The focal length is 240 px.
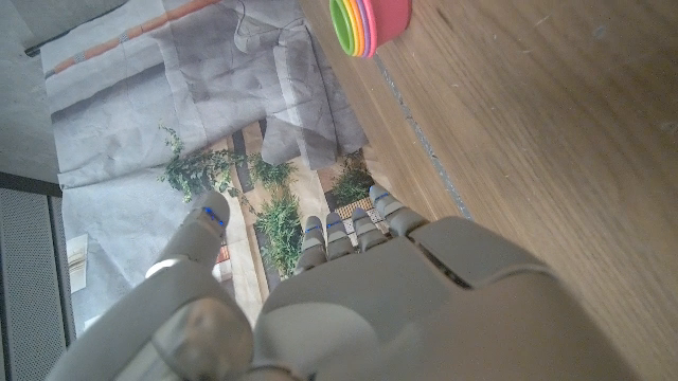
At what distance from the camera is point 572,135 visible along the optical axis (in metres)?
0.130

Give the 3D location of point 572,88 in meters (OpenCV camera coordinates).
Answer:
(0.121, -0.050, 0.120)

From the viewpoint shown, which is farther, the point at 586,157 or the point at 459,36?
the point at 459,36

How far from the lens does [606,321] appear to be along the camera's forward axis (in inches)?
6.27

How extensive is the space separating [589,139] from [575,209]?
45 mm

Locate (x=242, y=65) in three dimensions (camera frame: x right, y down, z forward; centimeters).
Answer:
(-26.4, -34.7, 68.3)

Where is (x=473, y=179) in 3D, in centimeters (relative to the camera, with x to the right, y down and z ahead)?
(13.9, -1.5, 23.7)

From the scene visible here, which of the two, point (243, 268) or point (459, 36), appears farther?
point (243, 268)

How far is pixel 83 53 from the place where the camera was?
75.5 cm

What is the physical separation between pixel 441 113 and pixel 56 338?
161.2 centimetres

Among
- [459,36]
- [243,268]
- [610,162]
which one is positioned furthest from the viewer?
[243,268]

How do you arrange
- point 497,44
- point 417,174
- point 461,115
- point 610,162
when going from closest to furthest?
point 610,162, point 497,44, point 461,115, point 417,174

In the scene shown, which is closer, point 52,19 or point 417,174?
point 417,174

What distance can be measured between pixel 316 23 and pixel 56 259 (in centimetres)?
150.6

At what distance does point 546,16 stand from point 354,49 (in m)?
0.149

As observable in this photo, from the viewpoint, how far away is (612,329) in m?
0.158

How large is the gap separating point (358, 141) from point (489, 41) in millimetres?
445

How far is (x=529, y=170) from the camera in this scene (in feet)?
0.550

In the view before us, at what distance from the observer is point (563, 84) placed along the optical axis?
124mm

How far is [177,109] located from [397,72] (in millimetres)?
663

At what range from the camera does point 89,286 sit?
22.61 inches

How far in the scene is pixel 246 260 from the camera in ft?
1.798

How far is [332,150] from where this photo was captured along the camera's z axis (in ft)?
1.945
